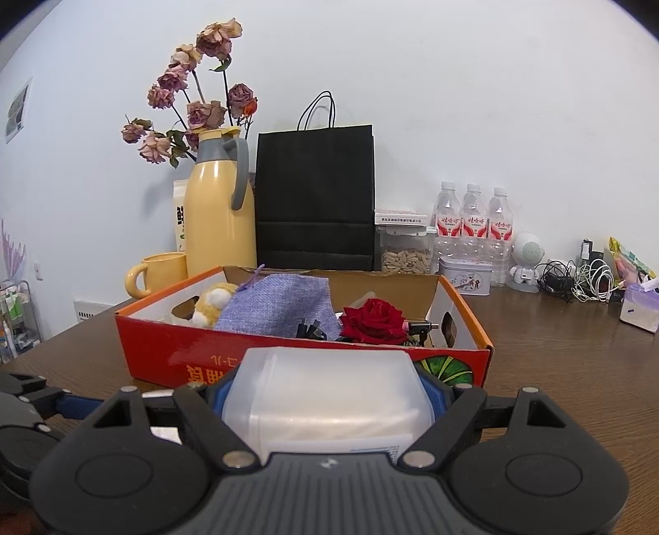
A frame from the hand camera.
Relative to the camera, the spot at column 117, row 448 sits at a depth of 49 mm.
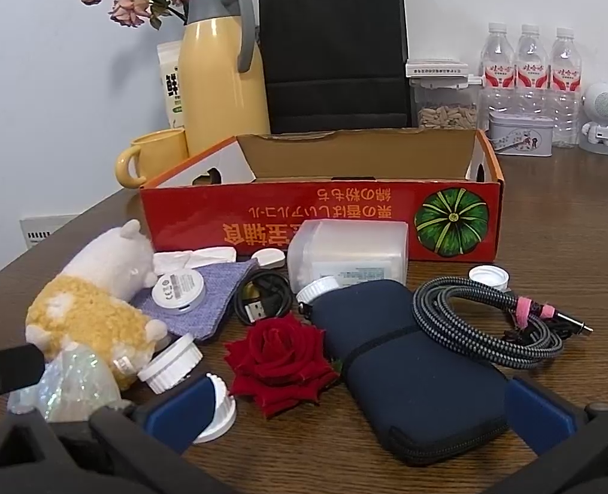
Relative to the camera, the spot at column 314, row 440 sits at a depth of 207 mm.
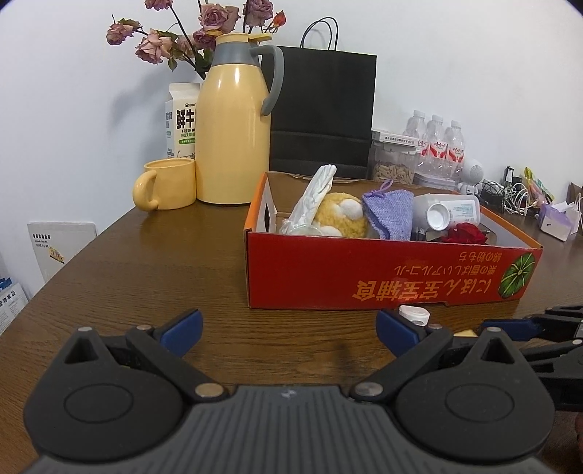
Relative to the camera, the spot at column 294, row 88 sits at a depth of 516 mm.
